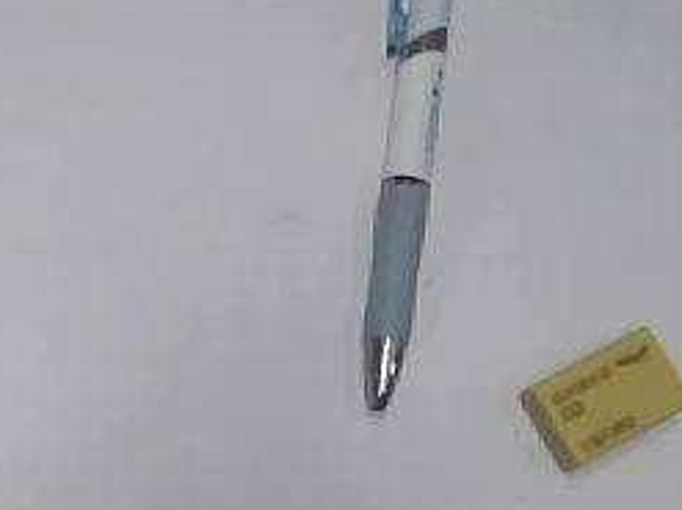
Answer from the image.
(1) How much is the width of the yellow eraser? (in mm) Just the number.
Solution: 21
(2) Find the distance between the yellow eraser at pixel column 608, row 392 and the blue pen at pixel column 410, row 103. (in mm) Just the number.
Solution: 81
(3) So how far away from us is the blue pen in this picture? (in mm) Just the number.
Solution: 316
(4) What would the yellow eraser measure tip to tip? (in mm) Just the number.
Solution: 35
